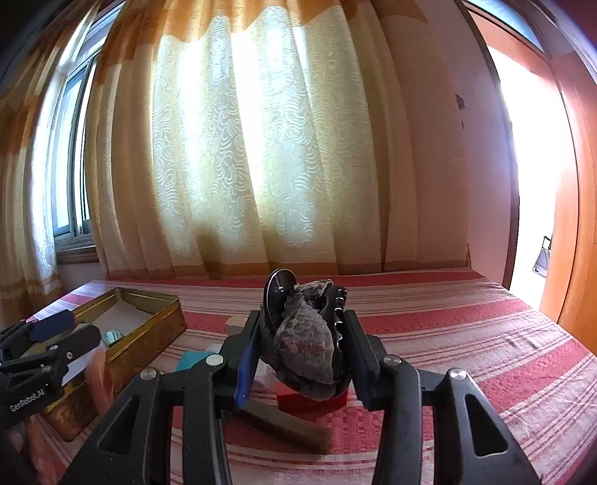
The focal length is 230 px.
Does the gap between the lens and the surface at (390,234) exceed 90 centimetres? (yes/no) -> No
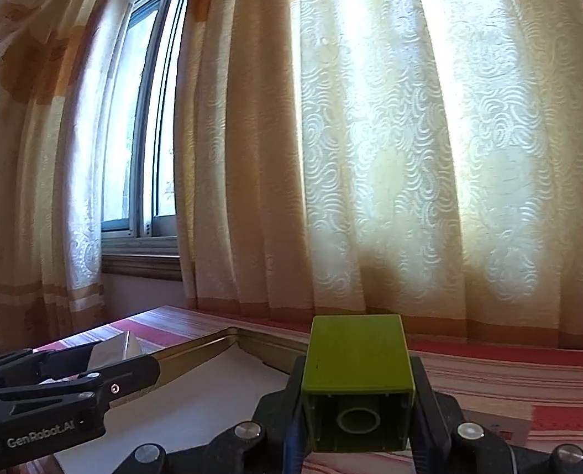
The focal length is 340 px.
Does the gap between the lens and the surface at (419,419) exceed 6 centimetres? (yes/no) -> Yes
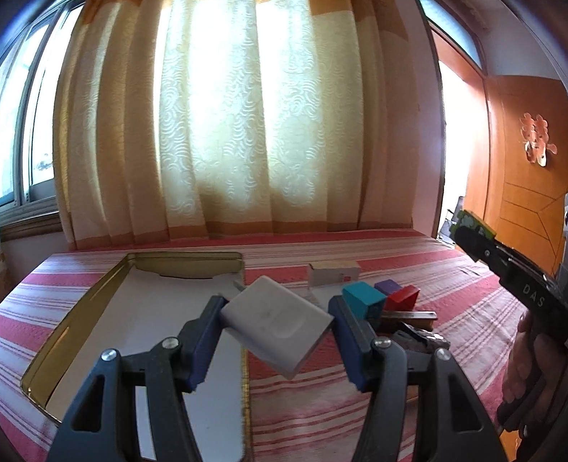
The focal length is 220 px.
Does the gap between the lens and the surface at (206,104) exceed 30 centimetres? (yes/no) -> Yes
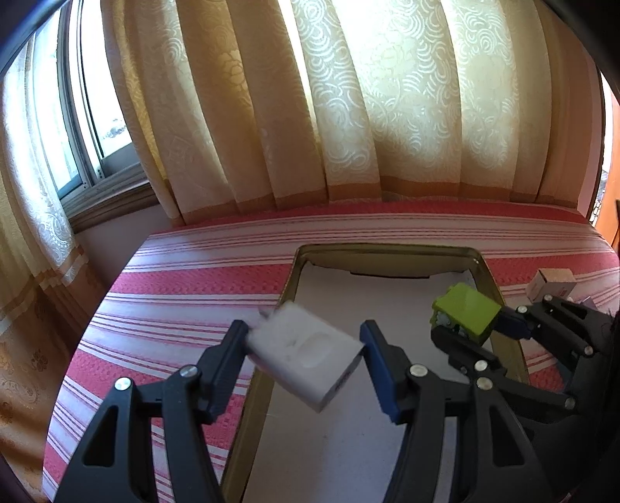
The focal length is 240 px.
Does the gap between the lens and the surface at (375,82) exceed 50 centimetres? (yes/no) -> No
